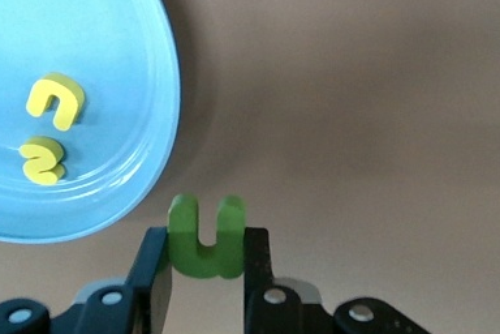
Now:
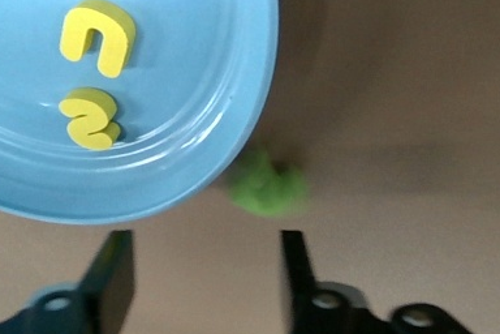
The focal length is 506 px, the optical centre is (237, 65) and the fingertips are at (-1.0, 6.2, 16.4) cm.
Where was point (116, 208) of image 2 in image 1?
[54, 231]
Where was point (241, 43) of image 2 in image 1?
[157, 114]
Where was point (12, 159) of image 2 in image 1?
out of view
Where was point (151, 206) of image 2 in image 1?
[81, 231]
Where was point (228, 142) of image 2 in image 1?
[141, 185]
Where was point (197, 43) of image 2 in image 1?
[128, 110]
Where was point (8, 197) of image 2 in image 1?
out of view
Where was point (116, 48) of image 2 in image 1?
[68, 110]
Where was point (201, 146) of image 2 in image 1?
[123, 186]
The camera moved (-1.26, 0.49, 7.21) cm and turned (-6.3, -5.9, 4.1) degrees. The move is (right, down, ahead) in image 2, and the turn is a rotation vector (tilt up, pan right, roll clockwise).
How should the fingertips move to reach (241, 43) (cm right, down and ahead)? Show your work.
In image 1: (157, 114)
Lens distortion: small
Corrected for the turn = (157, 114) rotated by (6.3, 5.9, -4.1) degrees = (212, 62)
Parallax in x = 212 − 241 = -29 px
Pixels from centre = 212 − 237 = -25 px
Depth = (focal length × move right − pixels from centre × move ahead) / parallax = (506 × (-1.26) − (-25) × 7.21) / (-29) = (-637.56 − (-180.25)) / (-29) = -457.31 / (-29) = 15.8 cm
Right of the camera = (x − centre x) × depth / focal length = (241 − 237) × 15.8 / 506 = 0.1 cm
Down from the camera = (y − centre y) × depth / focal length = (43 − 65) × 15.8 / 506 = -0.7 cm
From the fingertips = (right, down, depth) − fingertips = (0.1, -0.7, 15.8) − (-1.0, 6.2, 16.4) = (1.1, -6.9, -0.6) cm
Would closing now pinch that exact spot? no
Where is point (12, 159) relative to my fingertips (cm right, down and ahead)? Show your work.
In image 1: out of view, so can't triangulate
Estimated depth ≈ 20.9 cm
Right of the camera = (x − centre x) × depth / focal length = (12 − 237) × 20.9 / 506 = -9.3 cm
Down from the camera = (y − centre y) × depth / focal length = (159 − 65) × 20.9 / 506 = 3.9 cm
From the fingertips = (right, down, depth) − fingertips = (-9.3, 3.9, 20.9) − (-1.0, 6.2, 16.4) = (-8.3, -2.3, 4.5) cm
Would closing now pinch that exact spot? no
